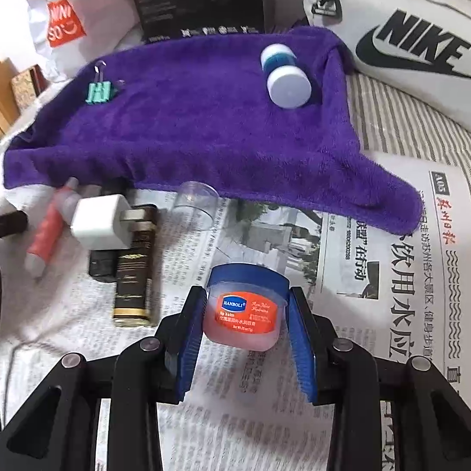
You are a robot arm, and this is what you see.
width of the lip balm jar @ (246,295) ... 0.03 m.
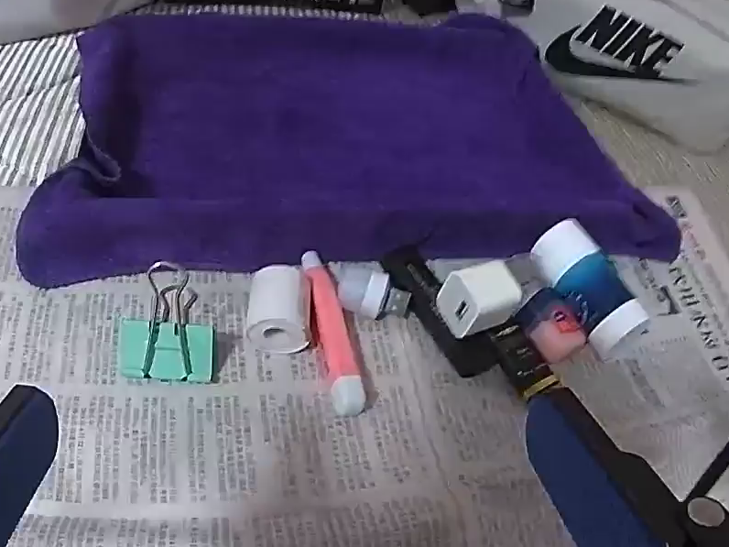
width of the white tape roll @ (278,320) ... 0.03 m.
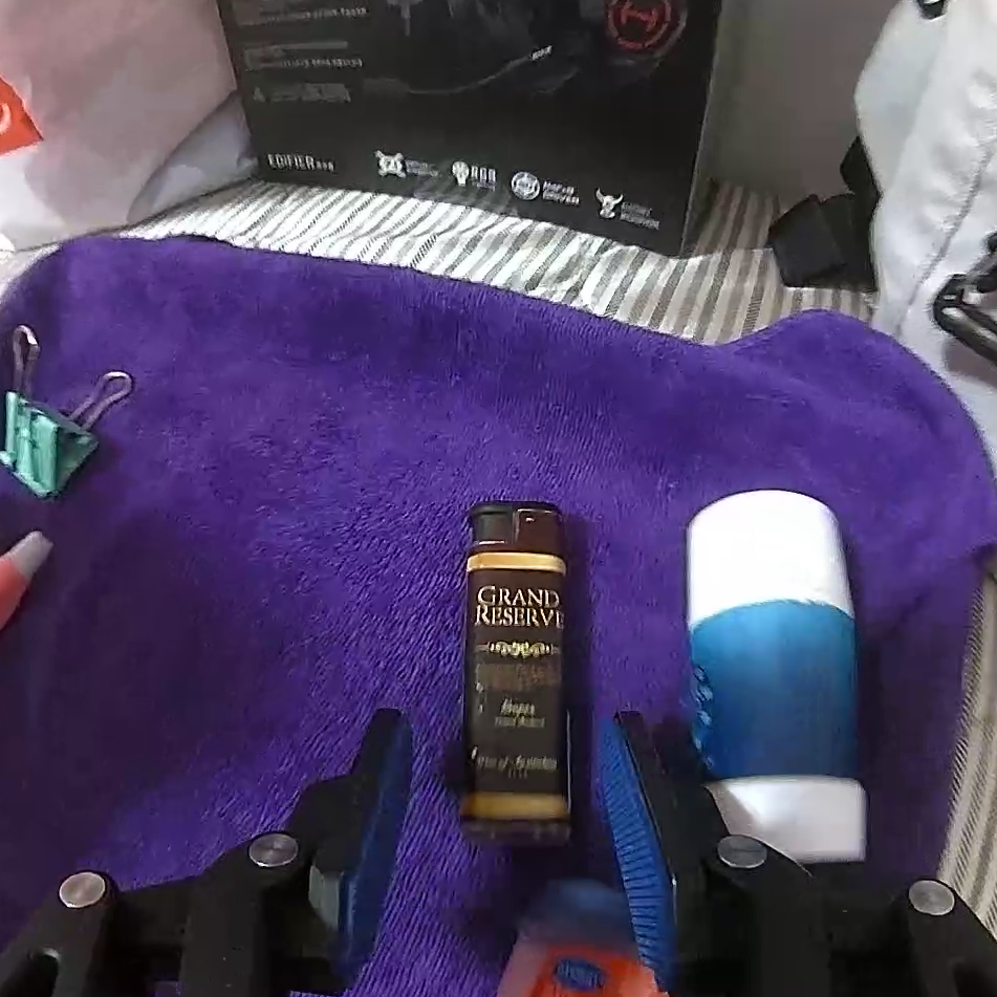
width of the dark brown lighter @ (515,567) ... 0.02 m.
